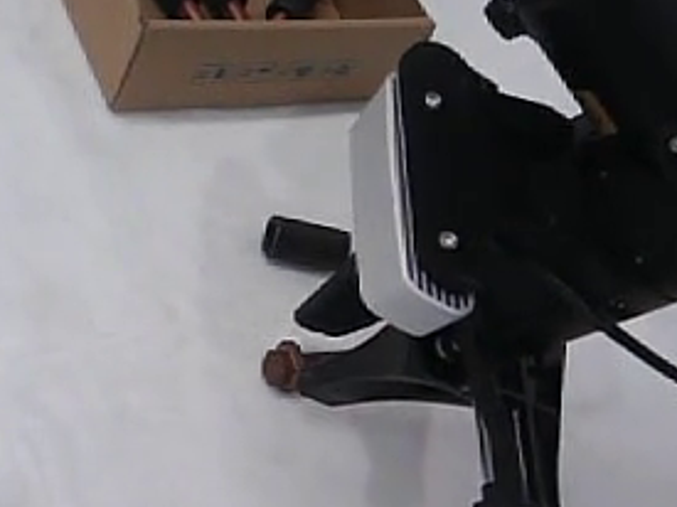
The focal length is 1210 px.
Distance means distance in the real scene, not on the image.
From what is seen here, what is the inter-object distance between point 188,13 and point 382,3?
0.093m

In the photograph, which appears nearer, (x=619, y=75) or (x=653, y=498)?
(x=619, y=75)

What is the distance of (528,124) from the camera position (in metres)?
0.325

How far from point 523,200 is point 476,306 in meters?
0.030

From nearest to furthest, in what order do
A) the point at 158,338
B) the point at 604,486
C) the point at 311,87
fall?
1. the point at 158,338
2. the point at 604,486
3. the point at 311,87

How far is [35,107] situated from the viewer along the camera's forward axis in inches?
19.32

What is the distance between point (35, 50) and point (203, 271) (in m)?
0.122

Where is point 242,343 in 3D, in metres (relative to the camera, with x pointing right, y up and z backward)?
(-0.037, -0.035, -0.468)

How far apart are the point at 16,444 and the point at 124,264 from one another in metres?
0.091

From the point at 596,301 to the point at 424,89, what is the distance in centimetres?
7.4

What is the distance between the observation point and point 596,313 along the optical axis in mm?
328

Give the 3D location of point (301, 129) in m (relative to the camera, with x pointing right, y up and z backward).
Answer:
(-0.017, 0.056, -0.552)

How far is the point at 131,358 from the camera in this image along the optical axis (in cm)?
44.2

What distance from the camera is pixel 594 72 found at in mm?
305

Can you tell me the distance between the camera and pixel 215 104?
1.741ft

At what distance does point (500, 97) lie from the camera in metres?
0.324

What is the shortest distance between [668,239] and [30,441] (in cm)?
21.9

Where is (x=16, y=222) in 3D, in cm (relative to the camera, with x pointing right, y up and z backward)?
(-12.2, 1.2, -45.4)

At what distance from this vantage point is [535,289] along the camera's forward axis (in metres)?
0.318

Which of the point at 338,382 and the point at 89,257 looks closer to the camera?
the point at 338,382

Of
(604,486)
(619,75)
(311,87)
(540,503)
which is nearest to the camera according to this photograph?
(619,75)

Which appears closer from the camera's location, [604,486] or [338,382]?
[338,382]

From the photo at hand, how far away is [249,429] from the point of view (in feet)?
1.465
